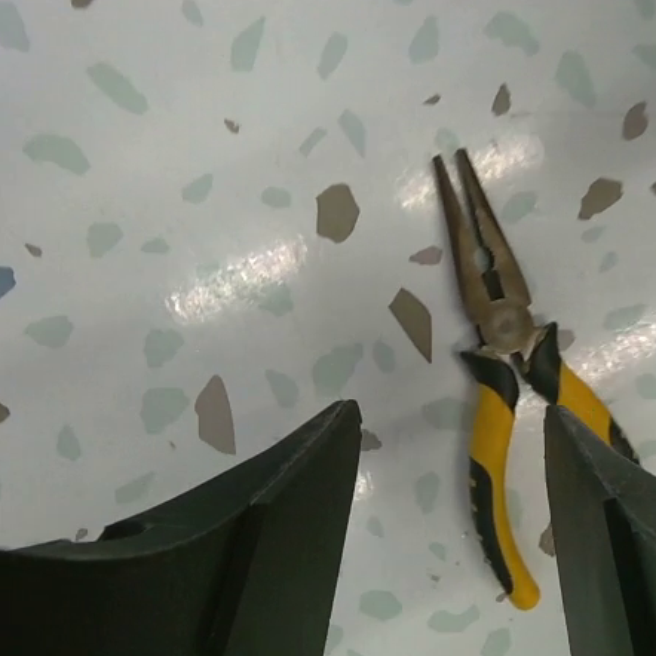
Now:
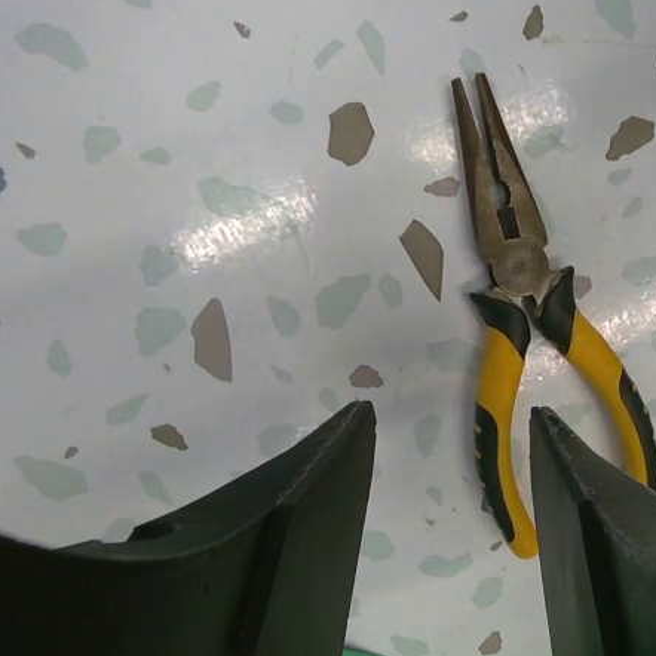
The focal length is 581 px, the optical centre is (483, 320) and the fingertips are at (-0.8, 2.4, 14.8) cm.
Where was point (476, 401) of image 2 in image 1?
[470, 456]
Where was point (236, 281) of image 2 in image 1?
[236, 357]
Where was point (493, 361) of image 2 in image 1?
[484, 416]
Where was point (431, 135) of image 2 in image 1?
[413, 209]
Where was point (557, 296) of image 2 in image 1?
[543, 350]
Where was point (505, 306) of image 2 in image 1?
[493, 363]
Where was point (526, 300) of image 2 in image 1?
[513, 357]
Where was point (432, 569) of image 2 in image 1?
[440, 624]
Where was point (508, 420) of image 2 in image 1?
[501, 472]
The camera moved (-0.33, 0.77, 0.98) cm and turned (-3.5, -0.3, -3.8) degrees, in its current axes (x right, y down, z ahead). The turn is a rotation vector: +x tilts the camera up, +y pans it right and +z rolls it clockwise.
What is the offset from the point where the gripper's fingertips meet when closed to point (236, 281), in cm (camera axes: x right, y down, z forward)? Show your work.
Same point in image 1: (236, 357)
Lens distortion: small
With the camera's turn undone = (236, 357) rotated by (3.5, 0.3, 3.8) degrees = (239, 305)
Disparity in y = 305 - 281 = 24 px
Pixels from centre = 305 - 320 = -15 px
Depth = (focal length · move down - pixels from centre · move ahead) / disparity = (581 · 0.77 - (-15) · 0.98) / 24 = (447.37 - (-14.7)) / 24 = 462.07 / 24 = 19.3 cm
Right of the camera = (x - centre x) · depth / focal length = (236 - 483) · 19.3 / 581 = -8.2 cm
Down from the camera = (y - centre y) · depth / focal length = (281 - 320) · 19.3 / 581 = -1.3 cm
From the fingertips = (right, down, depth) - fingertips = (-8.2, -1.3, 19.3) - (-0.8, 2.4, 14.8) = (-7.4, -3.7, 4.5) cm
Between the fingers? no
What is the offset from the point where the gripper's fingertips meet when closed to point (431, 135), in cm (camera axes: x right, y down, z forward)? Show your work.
Same point in image 1: (413, 209)
Lens distortion: small
With the camera's turn undone = (413, 209) rotated by (3.5, 0.3, 3.8) degrees = (424, 167)
Disparity in y = 167 - 135 = 32 px
Pixels from centre = 167 - 320 = -153 px
Depth = (focal length · move down - pixels from centre · move ahead) / disparity = (581 · 0.77 - (-153) · 0.98) / 32 = (447.37 - (-149.94)) / 32 = 597.31 / 32 = 18.7 cm
Right of the camera = (x - centre x) · depth / focal length = (431 - 483) · 18.7 / 581 = -1.7 cm
Down from the camera = (y - centre y) · depth / focal length = (135 - 320) · 18.7 / 581 = -6.0 cm
From the fingertips = (right, down, depth) - fingertips = (-1.7, -6.0, 18.7) - (-0.8, 2.4, 14.8) = (-0.9, -8.4, 3.9) cm
Between the fingers? no
